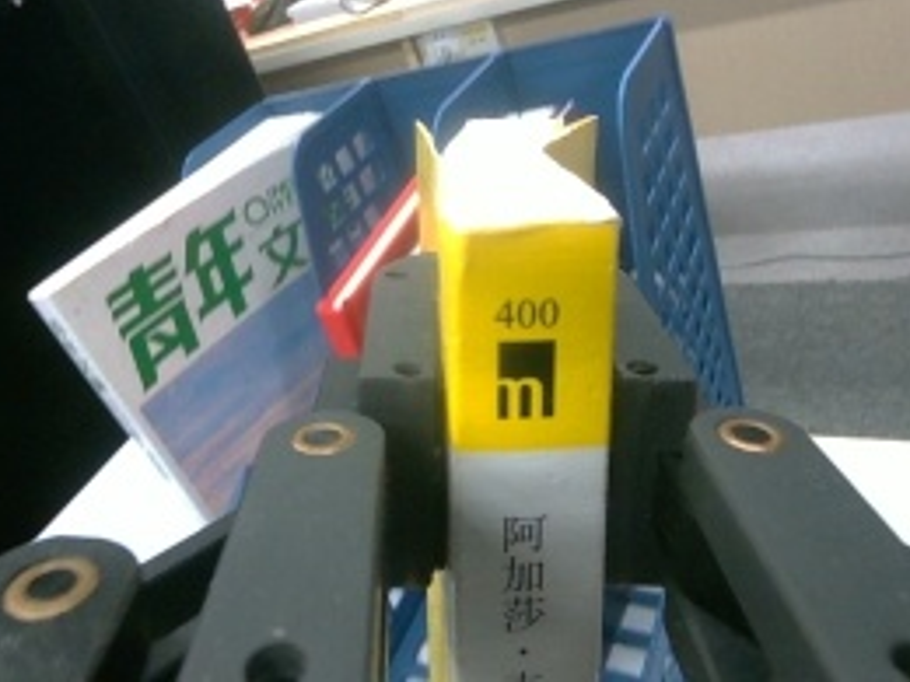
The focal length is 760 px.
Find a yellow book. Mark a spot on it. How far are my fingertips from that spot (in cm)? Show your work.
Where the fingertips would meet: pixel (486, 309), depth ≈ 11.2 cm
Yellow book: pixel (544, 585), depth ≈ 7.9 cm
Forward = object depth - fingertip depth = 7.9 - 11.2 = -3.3 cm
Right of the fingertips ≈ 0.3 cm
Down from the fingertips ≈ 2.7 cm
Straight-line distance = √(forward² + right² + down²) = √((-3.3)² + 0.3² + 2.7²) = 4.3 cm
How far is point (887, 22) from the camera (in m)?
1.31
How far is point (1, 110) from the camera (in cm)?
142.9
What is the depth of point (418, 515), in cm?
8.1
